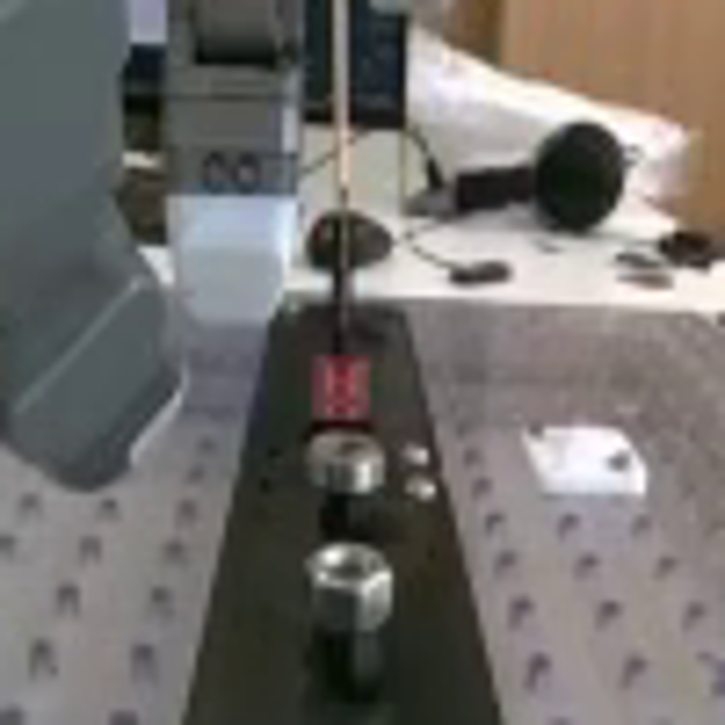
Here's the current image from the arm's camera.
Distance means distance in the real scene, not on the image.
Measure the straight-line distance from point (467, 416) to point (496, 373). 0.055 m
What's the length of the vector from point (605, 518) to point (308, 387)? 0.129 m
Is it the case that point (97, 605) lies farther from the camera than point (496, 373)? no
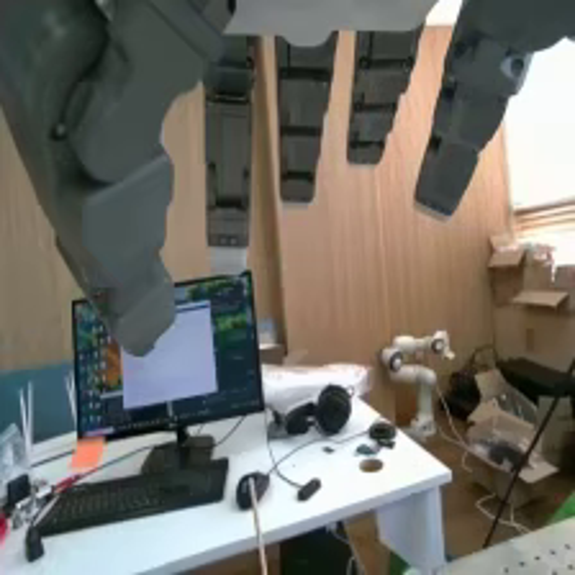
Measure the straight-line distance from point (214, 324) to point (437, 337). 2.139 m
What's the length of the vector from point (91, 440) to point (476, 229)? 3.141 m
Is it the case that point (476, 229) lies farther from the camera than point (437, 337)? yes
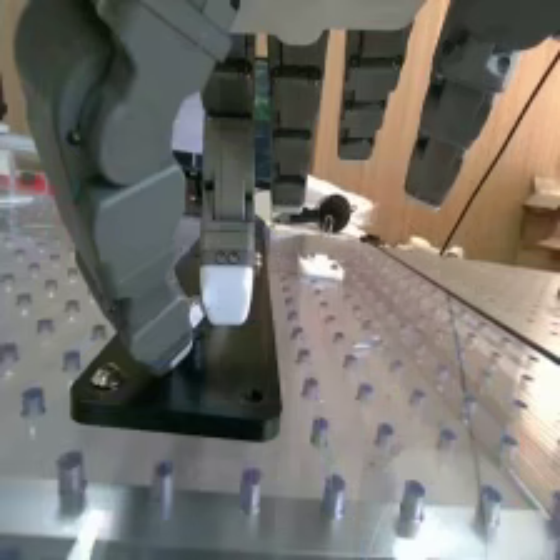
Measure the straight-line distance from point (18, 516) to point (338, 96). 2.798 m
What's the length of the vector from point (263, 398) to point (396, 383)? 0.073 m
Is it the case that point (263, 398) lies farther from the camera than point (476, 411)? no
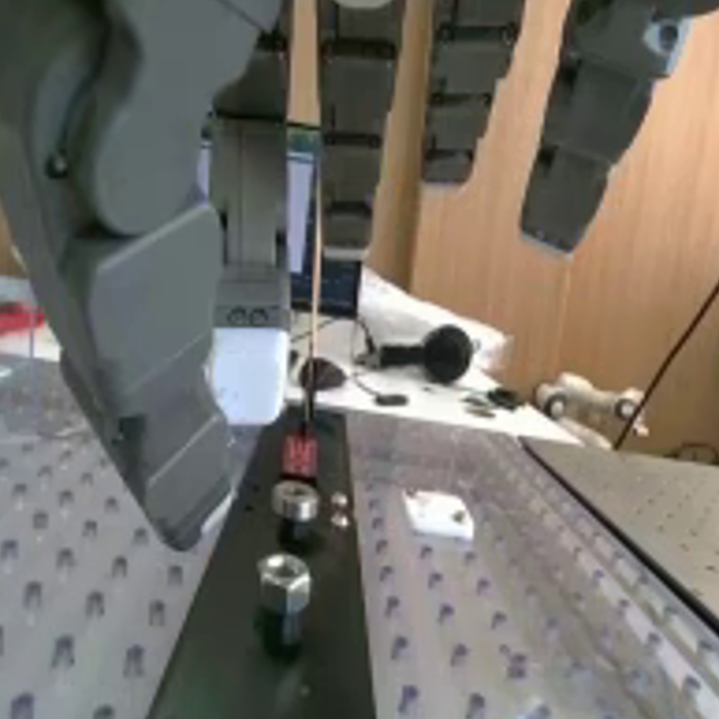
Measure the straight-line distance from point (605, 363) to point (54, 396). 2.980 m
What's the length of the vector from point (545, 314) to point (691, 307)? 0.872 m
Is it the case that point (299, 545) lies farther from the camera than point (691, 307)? no
